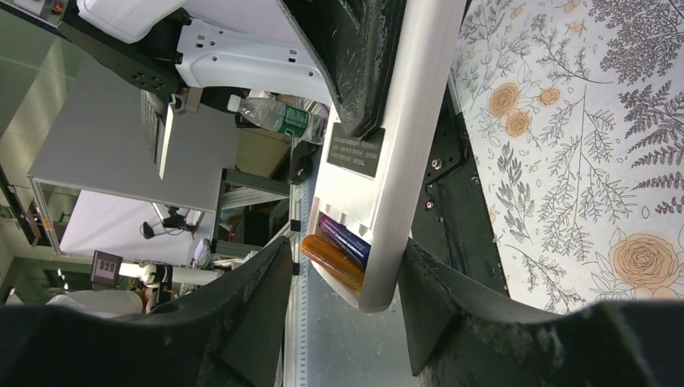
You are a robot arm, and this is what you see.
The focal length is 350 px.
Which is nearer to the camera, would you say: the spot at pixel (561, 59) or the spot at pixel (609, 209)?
The spot at pixel (609, 209).
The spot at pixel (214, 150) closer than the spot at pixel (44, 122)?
Yes.
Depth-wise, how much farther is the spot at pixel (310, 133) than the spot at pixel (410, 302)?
About 26.4 inches.
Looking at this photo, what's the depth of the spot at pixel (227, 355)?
About 2.7 inches.
